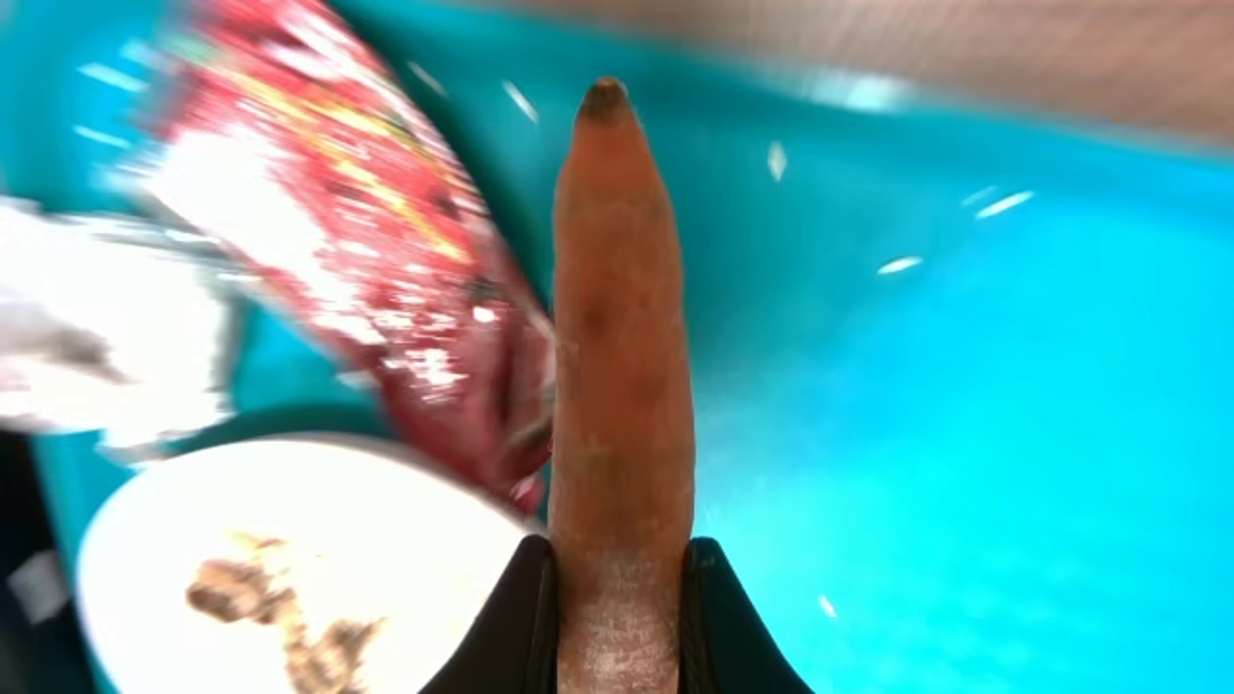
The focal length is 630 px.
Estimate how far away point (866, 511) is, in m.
0.19
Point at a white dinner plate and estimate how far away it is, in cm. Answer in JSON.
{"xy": [413, 540], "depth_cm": 20.2}
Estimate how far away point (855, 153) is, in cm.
14.9
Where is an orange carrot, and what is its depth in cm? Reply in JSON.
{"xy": [623, 450], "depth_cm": 7.7}
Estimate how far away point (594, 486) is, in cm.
7.8
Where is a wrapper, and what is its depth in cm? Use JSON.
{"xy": [305, 166], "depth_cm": 14.6}
